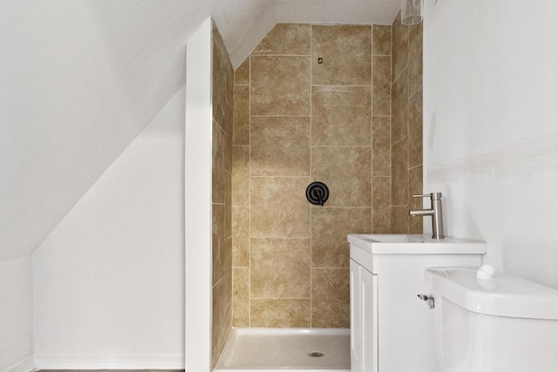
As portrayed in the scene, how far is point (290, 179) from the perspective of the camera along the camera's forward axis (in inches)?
133

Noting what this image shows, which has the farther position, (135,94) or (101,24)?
(135,94)

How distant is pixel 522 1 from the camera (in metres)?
1.48

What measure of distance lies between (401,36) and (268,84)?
0.96 metres

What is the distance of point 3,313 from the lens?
2365mm

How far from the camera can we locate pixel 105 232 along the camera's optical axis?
2.69 meters

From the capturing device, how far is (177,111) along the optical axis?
2.73 metres

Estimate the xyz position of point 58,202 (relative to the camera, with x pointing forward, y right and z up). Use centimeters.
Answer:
(246, -115, -9)

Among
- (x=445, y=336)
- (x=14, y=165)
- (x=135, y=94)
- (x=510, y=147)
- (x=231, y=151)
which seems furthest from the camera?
(x=231, y=151)

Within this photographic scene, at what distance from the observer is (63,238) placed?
8.78 feet

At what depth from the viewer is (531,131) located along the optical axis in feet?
4.62

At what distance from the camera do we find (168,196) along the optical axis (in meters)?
2.71

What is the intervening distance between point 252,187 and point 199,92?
1154 mm

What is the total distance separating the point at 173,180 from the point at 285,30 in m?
1.45

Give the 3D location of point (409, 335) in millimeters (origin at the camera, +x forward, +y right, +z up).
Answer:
(1718, 475, -546)

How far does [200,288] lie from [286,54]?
6.12 feet

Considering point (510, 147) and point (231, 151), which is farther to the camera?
point (231, 151)

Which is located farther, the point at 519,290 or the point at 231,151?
the point at 231,151

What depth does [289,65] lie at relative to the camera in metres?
3.39

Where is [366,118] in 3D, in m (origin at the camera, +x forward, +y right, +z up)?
(3.39, 0.63, 0.48)

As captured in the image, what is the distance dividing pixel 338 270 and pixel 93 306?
5.34 feet

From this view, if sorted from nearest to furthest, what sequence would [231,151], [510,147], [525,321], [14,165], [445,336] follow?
[525,321] → [445,336] → [510,147] → [14,165] → [231,151]

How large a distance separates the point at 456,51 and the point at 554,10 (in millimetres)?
753
